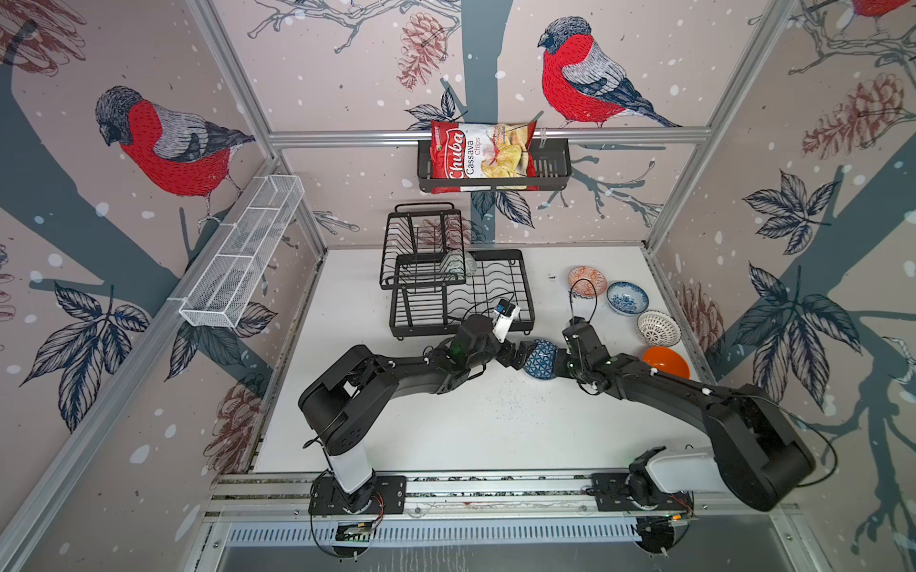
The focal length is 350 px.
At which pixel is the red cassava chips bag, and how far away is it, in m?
(459, 151), 0.909 m
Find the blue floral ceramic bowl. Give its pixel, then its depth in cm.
(627, 297), 107.7 cm
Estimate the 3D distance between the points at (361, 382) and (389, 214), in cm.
57.5
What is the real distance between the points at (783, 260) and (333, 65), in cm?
110.9
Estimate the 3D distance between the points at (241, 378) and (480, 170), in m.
0.800
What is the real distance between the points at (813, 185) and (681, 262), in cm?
46.8
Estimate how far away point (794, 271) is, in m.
0.722
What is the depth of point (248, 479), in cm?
78.1
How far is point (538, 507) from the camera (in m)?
0.731
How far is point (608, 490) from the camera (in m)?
0.741
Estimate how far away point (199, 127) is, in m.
0.752
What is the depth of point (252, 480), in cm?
77.7
